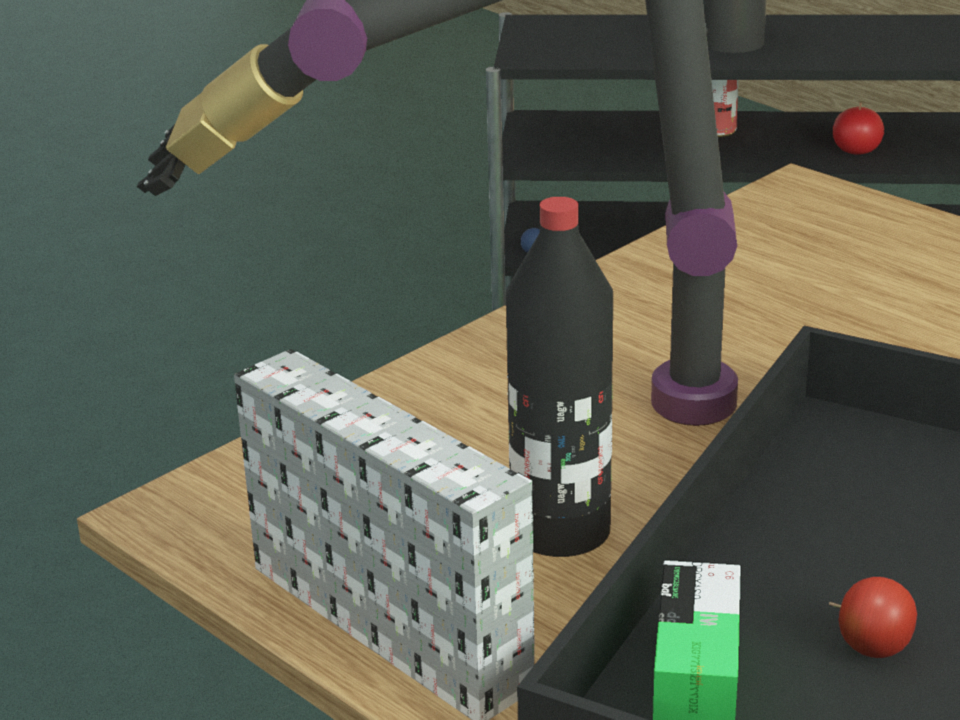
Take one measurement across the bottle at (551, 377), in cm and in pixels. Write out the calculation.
Physical size ≈ 8.6 cm
Edges: (507, 377), (612, 377)
Apparent size = 612 - 507 = 105 px
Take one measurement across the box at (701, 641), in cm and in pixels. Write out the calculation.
Physical size ≈ 5.8 cm
Edges: (657, 640), (737, 642)
Apparent size = √((737 - 657)² + (642 - 640)²) = 80 px
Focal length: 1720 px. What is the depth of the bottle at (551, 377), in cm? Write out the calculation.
Distance = focal length × physical size / apparent size = 1720 × 8.6 / 105 = 140.9 cm
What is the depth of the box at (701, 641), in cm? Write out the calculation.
Distance = focal length × physical size / apparent size = 1720 × 5.8 / 80 = 124.7 cm
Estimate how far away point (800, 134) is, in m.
2.567
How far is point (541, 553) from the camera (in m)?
1.479
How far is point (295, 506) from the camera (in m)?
1.380
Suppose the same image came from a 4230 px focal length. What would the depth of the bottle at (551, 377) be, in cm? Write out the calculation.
Distance = focal length × physical size / apparent size = 4230 × 8.6 / 105 = 346.5 cm
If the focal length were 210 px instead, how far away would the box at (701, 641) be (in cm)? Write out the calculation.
Distance = focal length × physical size / apparent size = 210 × 5.8 / 80 = 15.2 cm
